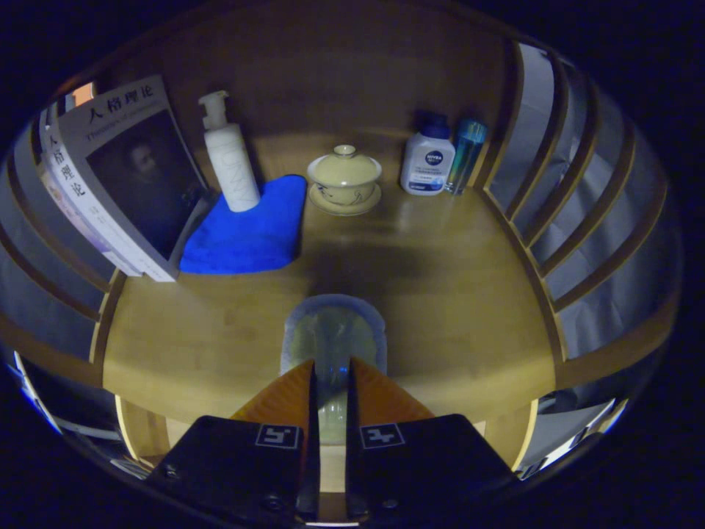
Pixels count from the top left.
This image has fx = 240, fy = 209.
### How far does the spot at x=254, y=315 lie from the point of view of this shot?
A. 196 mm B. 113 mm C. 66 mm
A

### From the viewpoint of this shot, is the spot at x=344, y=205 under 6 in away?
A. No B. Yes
A

